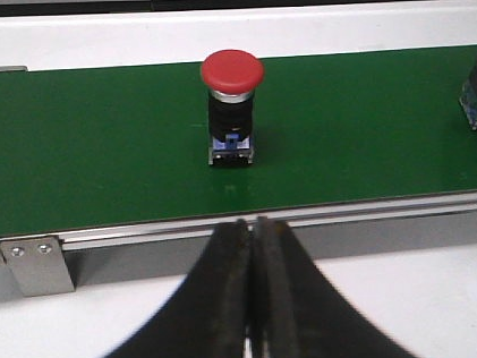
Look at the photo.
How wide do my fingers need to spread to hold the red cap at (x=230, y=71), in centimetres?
about 3.4 centimetres

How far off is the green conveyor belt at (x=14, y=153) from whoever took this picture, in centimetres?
about 37.5 centimetres

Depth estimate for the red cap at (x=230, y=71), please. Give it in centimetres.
about 31.0 centimetres

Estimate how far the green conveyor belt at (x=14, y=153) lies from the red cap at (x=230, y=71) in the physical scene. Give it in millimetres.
about 168 millimetres

